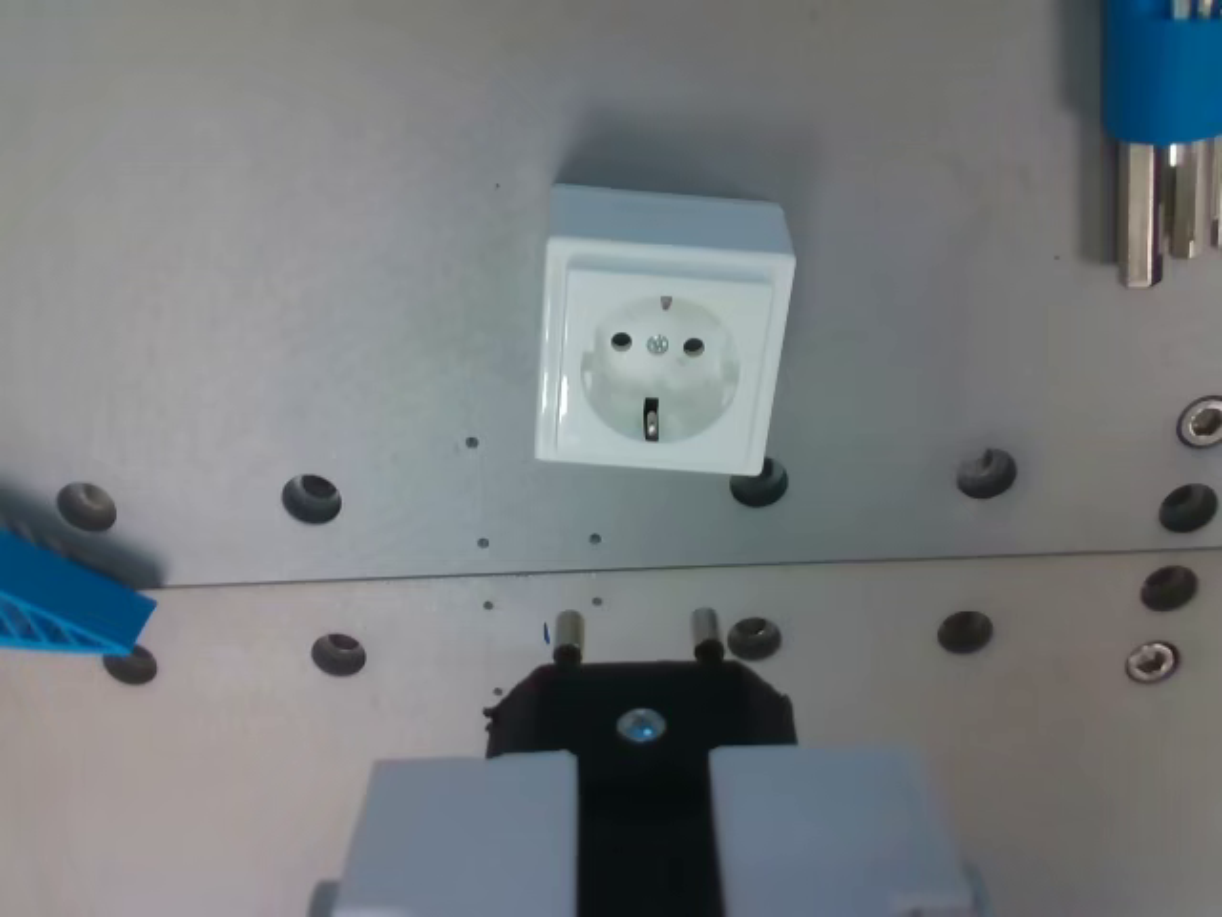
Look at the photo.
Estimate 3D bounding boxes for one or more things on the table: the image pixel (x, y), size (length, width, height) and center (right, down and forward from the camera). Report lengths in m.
white power socket: [665, 316]; [0.061, 0.059, 0.051]; [0.012, -0.036, 0.309] m

